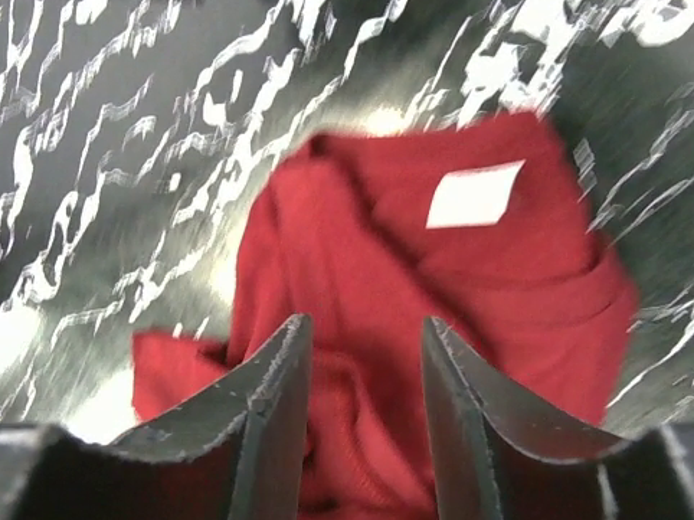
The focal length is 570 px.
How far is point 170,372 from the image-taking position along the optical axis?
347mm

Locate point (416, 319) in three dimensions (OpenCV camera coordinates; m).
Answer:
(0.031, 0.026, 0.249)

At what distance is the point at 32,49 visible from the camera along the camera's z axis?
36.5 centimetres

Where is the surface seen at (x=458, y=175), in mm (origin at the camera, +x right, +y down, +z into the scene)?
(46, -35, 232)

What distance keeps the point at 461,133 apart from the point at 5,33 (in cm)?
31.7

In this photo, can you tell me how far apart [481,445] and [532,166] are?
169 millimetres

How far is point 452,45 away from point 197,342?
21.9 cm

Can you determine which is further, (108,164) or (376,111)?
(108,164)

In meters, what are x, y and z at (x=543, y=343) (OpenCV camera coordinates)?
(0.081, 0.035, 0.230)

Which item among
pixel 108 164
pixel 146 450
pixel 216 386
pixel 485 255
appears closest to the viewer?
pixel 146 450

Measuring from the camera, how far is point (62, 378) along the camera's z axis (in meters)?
0.386

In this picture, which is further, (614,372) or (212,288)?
(212,288)

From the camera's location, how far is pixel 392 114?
282mm

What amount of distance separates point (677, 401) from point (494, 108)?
0.158m

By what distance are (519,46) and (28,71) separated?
307 millimetres

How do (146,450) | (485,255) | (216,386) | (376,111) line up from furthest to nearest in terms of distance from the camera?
(376,111), (485,255), (216,386), (146,450)

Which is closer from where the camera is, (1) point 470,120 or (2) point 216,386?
(2) point 216,386

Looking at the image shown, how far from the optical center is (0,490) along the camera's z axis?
0.109 ft

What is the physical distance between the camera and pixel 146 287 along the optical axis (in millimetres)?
352

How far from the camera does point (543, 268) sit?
0.715 feet

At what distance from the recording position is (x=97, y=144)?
1.160 feet

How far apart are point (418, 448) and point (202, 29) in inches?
9.85

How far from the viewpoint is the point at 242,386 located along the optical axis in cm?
9.7
